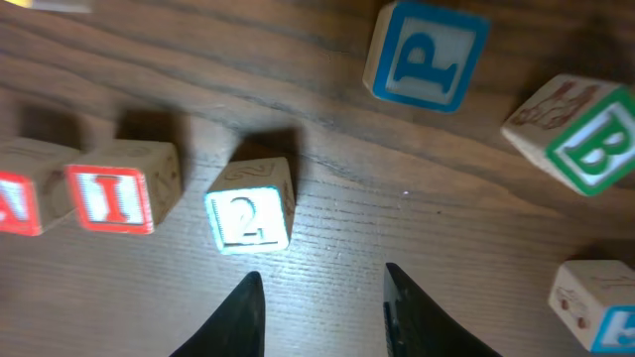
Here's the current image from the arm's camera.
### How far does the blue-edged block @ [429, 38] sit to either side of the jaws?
3.5 cm to the right.

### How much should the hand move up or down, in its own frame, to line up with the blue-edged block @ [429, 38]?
6.9 cm up.

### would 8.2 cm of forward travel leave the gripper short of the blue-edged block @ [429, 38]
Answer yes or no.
No.

